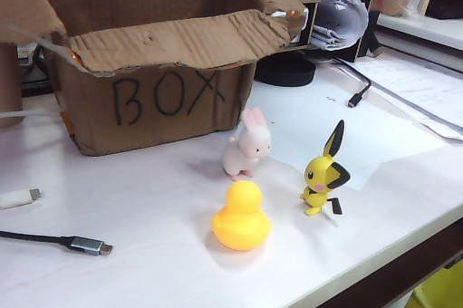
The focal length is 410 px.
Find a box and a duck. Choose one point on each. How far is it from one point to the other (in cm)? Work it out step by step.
Box: at (154, 64), depth ≈ 29.0 cm
Duck: at (240, 226), depth ≈ 29.7 cm
Difference across the image ≈ 12.9 cm
Depth difference = 29.7 - 29.0 = 0.7 cm
Total distance = √(difference across the image² + depth difference²) = √(12.9² + 0.7²) = 12.9 cm
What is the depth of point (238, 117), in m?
0.466
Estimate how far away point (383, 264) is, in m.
0.346
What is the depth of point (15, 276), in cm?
27.3
